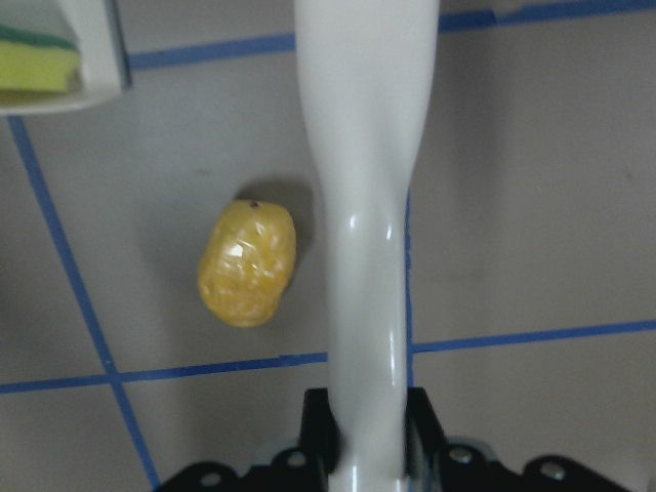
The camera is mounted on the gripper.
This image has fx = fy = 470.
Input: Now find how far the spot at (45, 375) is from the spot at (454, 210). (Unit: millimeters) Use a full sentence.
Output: The spot at (454, 210) and the spot at (45, 375) are 346 millimeters apart.
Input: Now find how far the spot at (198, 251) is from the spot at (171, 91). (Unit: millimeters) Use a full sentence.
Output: The spot at (171, 91) and the spot at (198, 251) are 109 millimeters apart.
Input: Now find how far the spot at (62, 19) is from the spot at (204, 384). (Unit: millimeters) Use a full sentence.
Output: The spot at (204, 384) and the spot at (62, 19) are 276 millimeters apart.
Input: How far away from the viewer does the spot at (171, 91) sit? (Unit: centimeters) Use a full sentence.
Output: The depth of the spot at (171, 91) is 28.5 centimeters.
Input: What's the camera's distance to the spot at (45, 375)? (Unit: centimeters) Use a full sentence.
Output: From where the picture was taken, the spot at (45, 375) is about 38.1 centimeters away.
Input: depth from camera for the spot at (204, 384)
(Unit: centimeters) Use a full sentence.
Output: The range from the camera to the spot at (204, 384) is 38.9 centimeters.
